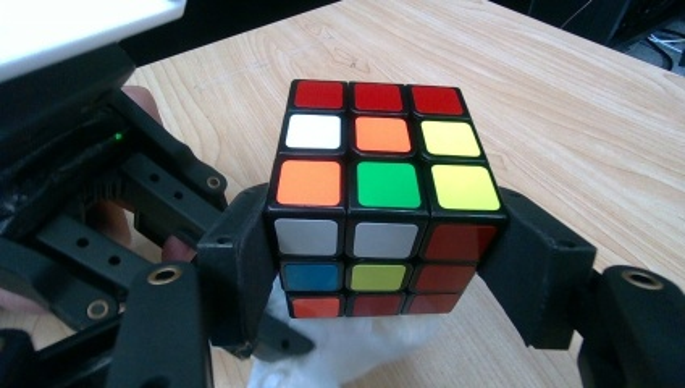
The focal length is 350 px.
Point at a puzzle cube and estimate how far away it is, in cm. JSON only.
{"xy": [386, 215], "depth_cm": 7.0}
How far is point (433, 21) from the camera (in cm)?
38.4
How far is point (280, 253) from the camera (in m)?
0.080
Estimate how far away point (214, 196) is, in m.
0.132
